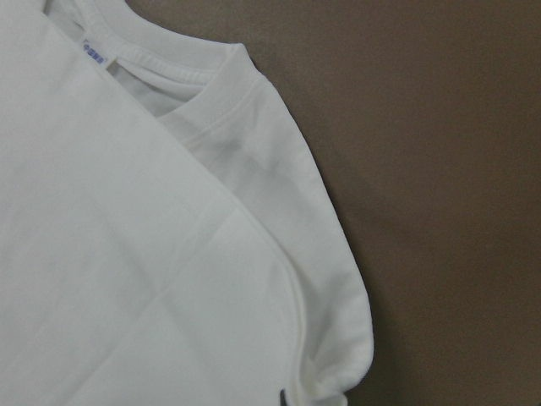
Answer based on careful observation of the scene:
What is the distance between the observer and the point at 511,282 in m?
0.176

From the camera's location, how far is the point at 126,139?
0.231 m

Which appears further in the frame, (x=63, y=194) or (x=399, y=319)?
(x=63, y=194)

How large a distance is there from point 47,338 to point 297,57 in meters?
0.216

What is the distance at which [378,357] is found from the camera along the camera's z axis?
0.609 feet

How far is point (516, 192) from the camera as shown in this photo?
0.595 feet

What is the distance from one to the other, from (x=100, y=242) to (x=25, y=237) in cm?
5.3

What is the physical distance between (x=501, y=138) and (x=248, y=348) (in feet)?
0.521

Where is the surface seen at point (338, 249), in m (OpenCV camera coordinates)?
(0.033, 0.023, 0.190)

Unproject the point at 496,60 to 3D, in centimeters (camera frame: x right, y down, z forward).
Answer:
(11.0, -6.9, 19.1)

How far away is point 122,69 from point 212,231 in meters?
0.113

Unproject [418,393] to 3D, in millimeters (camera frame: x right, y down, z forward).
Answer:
(68, 88, 179)

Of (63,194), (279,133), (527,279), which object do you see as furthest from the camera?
(63,194)

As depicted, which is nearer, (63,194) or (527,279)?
(527,279)

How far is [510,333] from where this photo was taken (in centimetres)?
17.4

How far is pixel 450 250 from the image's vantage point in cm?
18.4

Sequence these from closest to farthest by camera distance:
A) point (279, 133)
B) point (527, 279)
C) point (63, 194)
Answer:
1. point (527, 279)
2. point (279, 133)
3. point (63, 194)

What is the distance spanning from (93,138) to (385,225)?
0.176m

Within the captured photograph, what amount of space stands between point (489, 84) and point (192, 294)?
7.25 inches

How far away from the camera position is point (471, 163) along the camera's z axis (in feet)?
0.616

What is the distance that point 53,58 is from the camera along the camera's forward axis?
242 millimetres

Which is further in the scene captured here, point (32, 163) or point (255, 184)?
point (32, 163)

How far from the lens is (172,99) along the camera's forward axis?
228 mm
